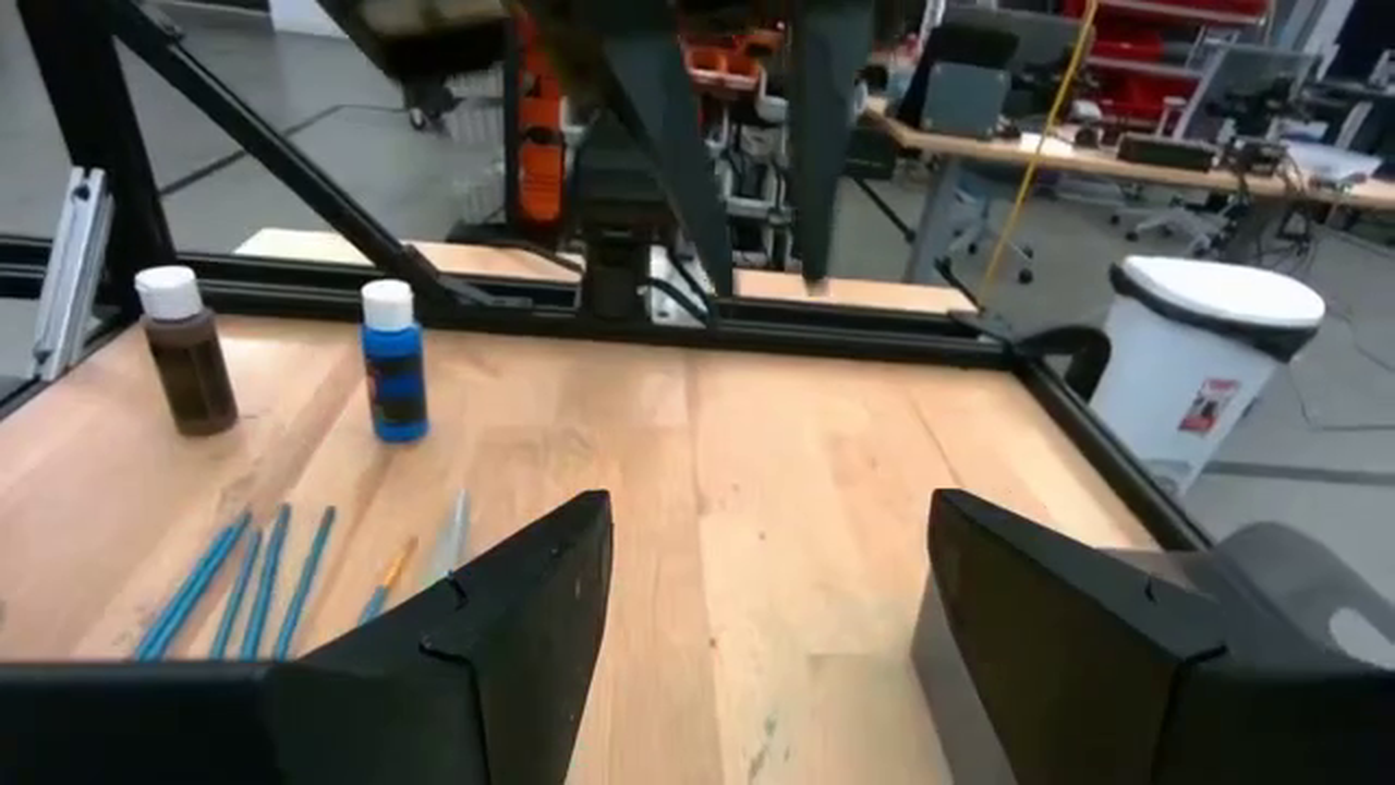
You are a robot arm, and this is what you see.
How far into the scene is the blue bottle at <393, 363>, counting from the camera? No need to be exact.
Somewhere near 16 inches.
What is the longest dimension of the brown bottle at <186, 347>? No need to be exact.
I make the brown bottle at <186, 347> about 4 inches.
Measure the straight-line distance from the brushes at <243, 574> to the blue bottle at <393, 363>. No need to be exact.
Approximately 5 inches.
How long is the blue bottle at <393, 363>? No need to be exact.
Estimated 4 inches.
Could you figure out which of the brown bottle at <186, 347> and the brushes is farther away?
The brown bottle is the farther one.
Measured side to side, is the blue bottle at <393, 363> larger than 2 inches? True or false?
False.
